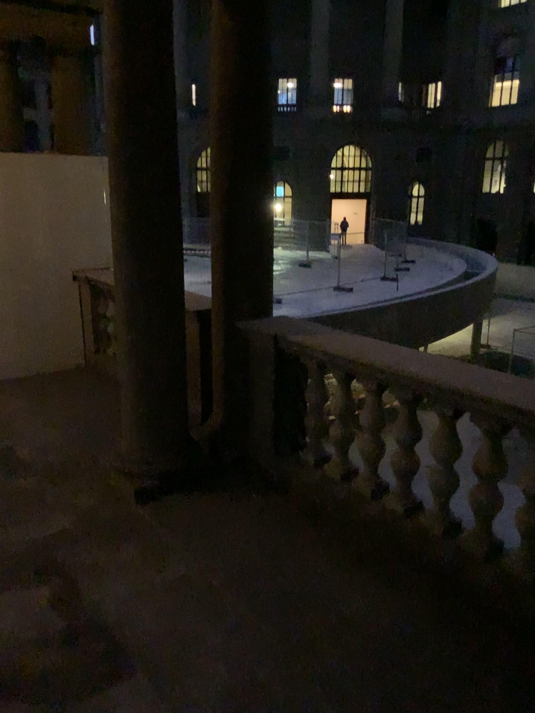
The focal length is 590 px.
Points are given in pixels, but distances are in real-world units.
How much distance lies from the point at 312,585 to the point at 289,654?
45 cm

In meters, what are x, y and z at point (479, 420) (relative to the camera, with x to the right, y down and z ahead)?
(0.90, 0.31, 2.51)

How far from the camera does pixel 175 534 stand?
316cm

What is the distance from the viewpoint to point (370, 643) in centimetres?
240

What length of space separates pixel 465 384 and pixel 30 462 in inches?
115

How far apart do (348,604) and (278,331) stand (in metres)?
1.52

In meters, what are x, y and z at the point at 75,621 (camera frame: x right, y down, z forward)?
(-0.81, 1.16, 2.51)

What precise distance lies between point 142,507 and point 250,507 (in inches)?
24.8

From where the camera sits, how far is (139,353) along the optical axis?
3.44 m

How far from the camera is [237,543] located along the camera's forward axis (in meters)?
3.09

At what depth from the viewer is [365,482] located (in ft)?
10.3

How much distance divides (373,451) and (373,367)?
0.47 metres

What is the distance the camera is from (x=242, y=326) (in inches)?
149

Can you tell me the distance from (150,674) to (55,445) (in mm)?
2294

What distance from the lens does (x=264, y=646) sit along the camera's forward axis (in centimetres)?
239

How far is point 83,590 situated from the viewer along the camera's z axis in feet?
8.88

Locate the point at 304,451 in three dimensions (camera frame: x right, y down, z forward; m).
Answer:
(0.22, 0.61, 3.52)

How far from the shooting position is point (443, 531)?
9.17 feet
